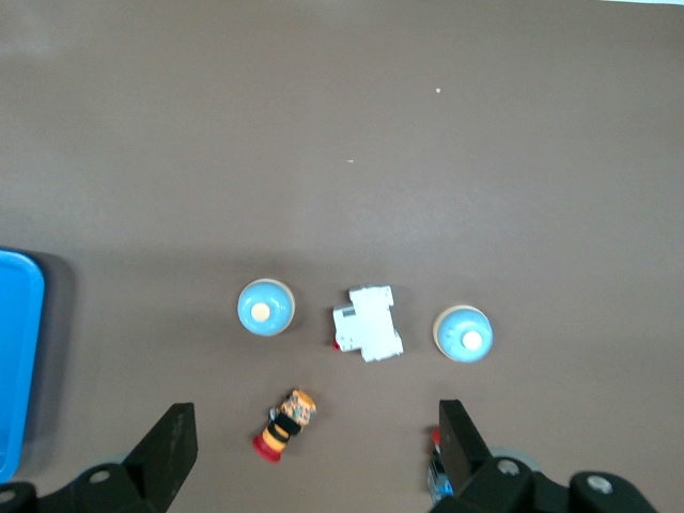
distance from fingertips to the blue switch at (436, 475): 36.3 cm.
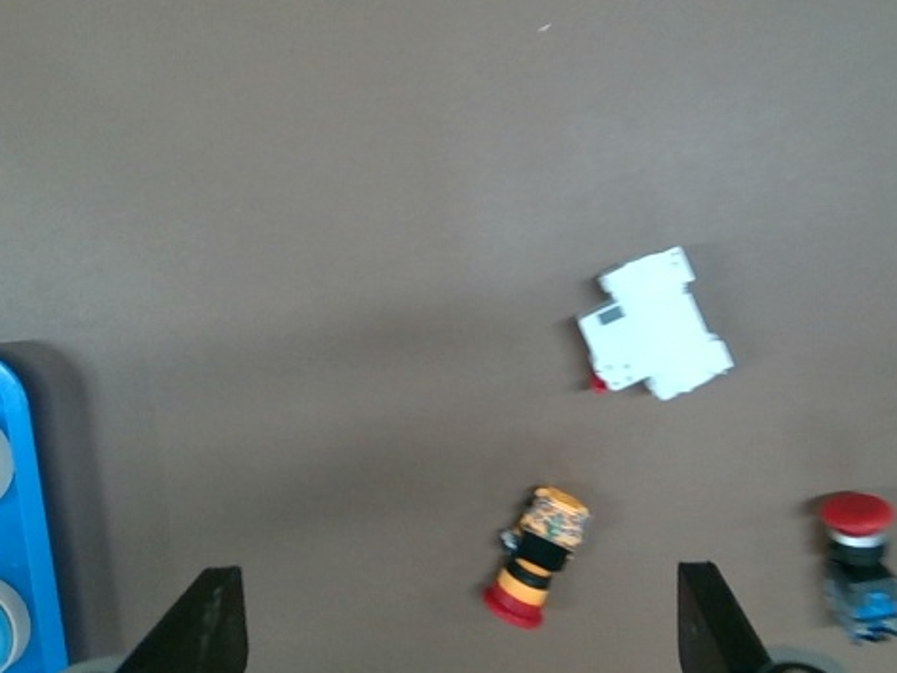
distance from fingertips to the red-capped button: 33.5 cm.
